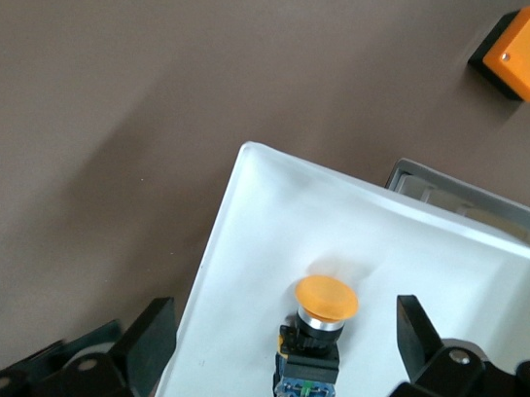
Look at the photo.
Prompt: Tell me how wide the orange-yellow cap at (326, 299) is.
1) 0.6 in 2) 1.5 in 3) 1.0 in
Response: 2)

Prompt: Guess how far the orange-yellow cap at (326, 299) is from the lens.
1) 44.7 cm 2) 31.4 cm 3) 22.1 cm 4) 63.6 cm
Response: 3)

